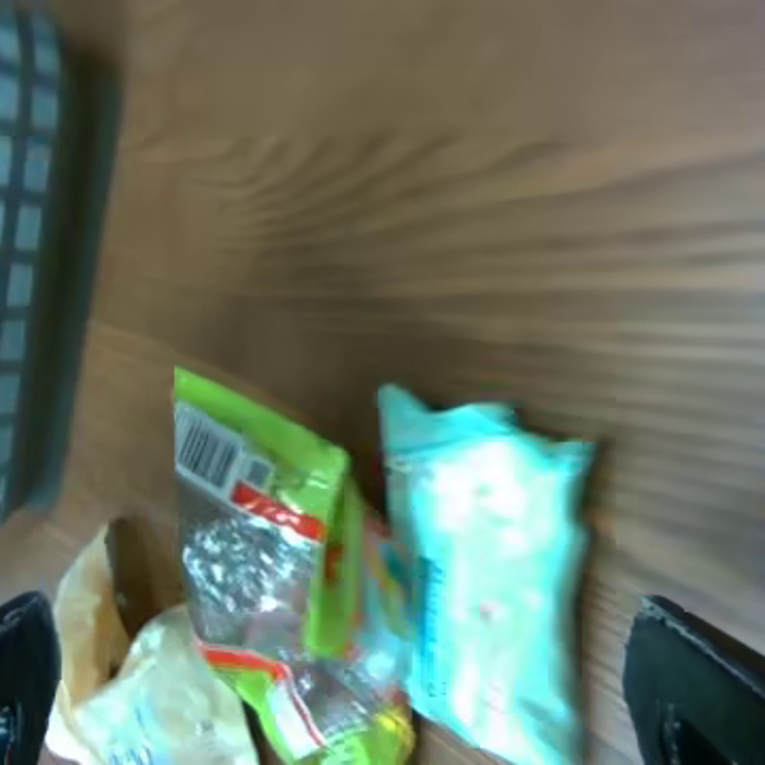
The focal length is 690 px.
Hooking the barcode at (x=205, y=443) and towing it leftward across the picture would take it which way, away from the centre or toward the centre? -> Away from the centre
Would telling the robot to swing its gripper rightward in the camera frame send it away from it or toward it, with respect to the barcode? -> Away from it
